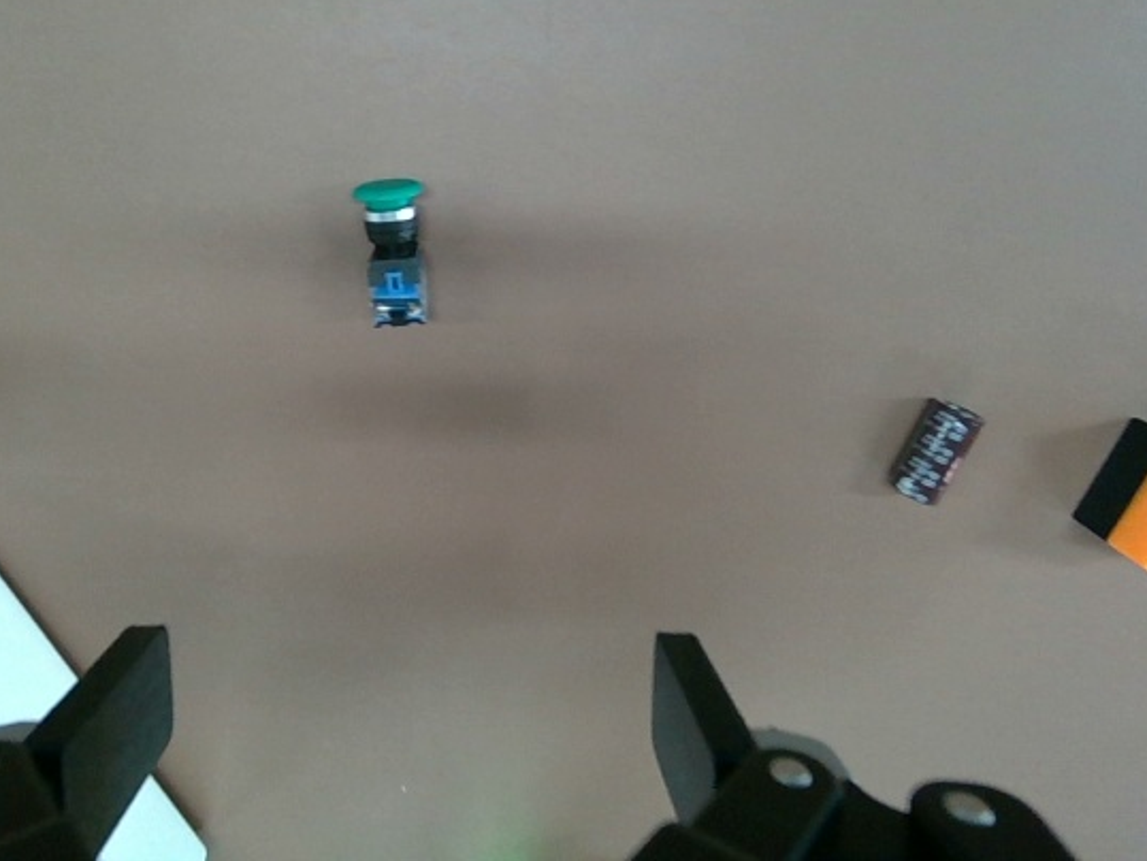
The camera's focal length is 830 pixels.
For the quickest grab of the button at x=393, y=197, should the gripper parked at the right or left edge of the picture be used? Answer: Left
After turning the image a quarter turn clockwise, would the small dark cylinder at x=939, y=452 sit above or below the button at x=393, y=197? Answer: Below
Which of the button at x=393, y=197 or the small dark cylinder at x=939, y=452 survives longer if the picture is cropped downward from its top? Answer: The small dark cylinder
